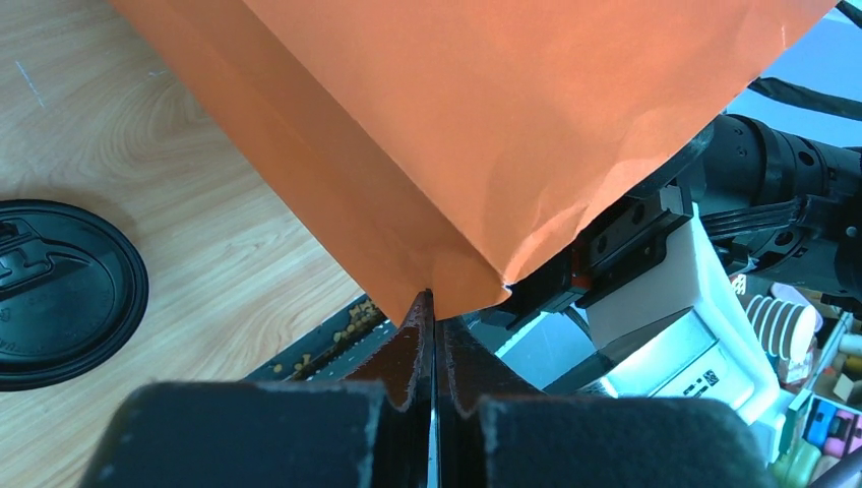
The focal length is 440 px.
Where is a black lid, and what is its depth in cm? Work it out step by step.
Pixel: (73, 273)
Endpoints: (74, 206), (74, 376)
Apparent size = 376 - 206 = 170 px
Actual size ≈ 8.8 cm
Depth = focal length · actual size / apparent size = 440 · 8.8 / 170 = 22.8 cm
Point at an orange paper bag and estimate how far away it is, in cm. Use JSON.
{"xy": [447, 126], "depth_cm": 11.4}
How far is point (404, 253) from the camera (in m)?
0.140
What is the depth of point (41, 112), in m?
0.223
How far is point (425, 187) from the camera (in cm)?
11.5
